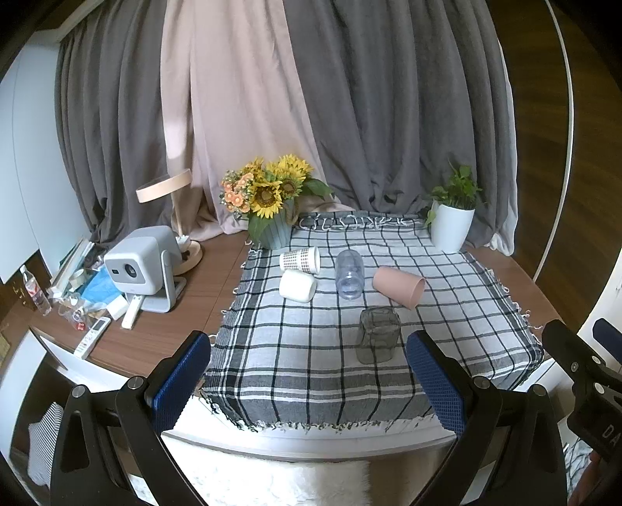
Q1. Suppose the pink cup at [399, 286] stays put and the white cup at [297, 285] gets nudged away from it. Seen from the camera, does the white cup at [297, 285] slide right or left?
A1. Left

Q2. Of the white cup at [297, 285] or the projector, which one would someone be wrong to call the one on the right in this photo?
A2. The projector

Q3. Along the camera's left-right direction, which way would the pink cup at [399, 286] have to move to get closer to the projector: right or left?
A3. Left

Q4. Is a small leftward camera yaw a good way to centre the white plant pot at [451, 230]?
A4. No

